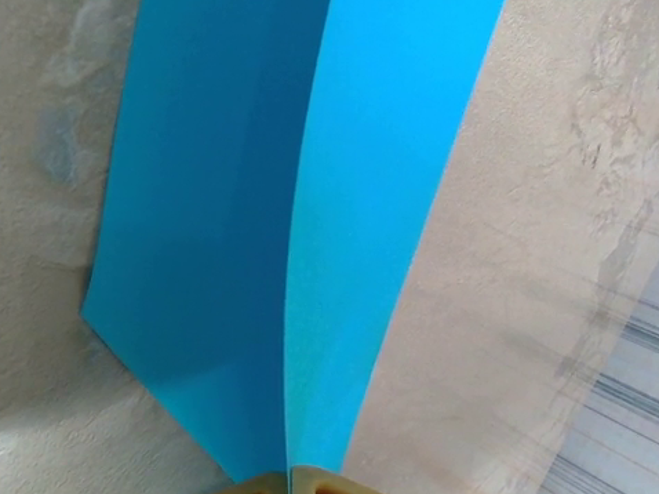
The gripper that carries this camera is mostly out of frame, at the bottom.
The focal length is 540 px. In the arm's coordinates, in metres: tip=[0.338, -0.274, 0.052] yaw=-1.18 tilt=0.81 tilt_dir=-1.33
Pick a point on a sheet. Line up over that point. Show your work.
Sheet: pixel (219, 244)
Where the gripper would land: (170, 396)
Gap right in the image: about -0.002 m
Gap up in the image: about 0.044 m
Image right, in the arm's axes = (cos(yaw), sin(yaw)) = (cos(-1.18), sin(-1.18)) = (0.381, -0.925)
Image up, in the arm's axes = (-sin(yaw), cos(yaw)) = (0.925, 0.381)
Move = gap right * image right + gap up * image up = -0.002 * (0.381, -0.925) + 0.044 * (0.925, 0.381) = (0.040, 0.019) m
New position = tip + move = (0.338, -0.274) + (0.040, 0.019) = (0.378, -0.255) m
Length of the move = sqrt(0.040^2 + 0.019^2) = 0.044 m
Lined up already (within 0.02 m)? 0.044 >= 0.02, so no
